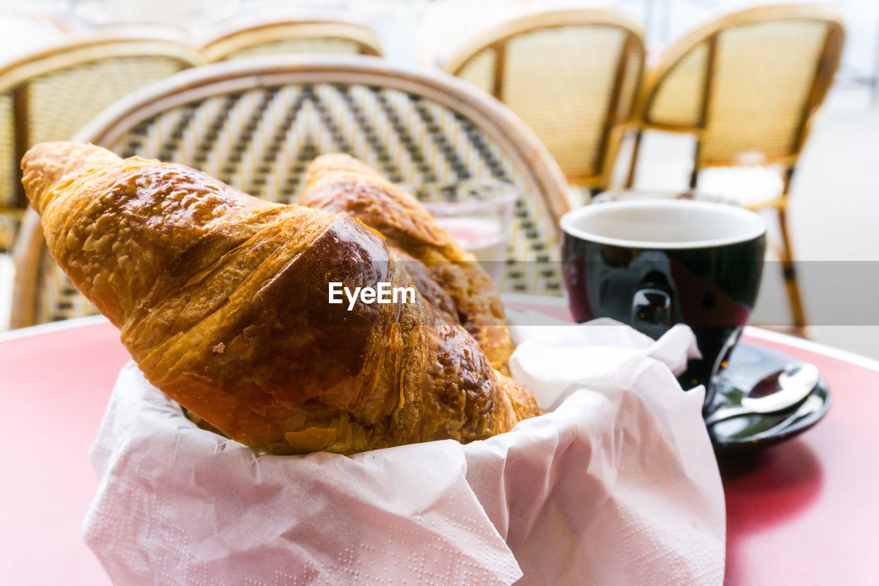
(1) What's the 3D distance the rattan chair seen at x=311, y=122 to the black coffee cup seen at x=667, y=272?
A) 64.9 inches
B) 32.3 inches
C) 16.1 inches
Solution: C
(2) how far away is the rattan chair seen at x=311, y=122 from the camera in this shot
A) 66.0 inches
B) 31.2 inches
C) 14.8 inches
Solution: B
